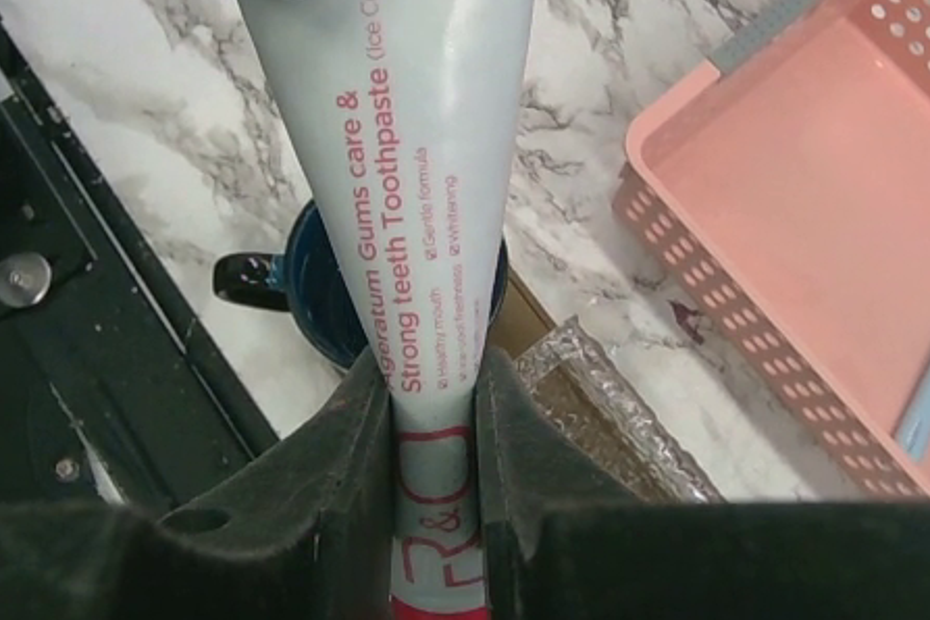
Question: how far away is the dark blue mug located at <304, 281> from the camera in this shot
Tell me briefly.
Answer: The depth is 333 mm.

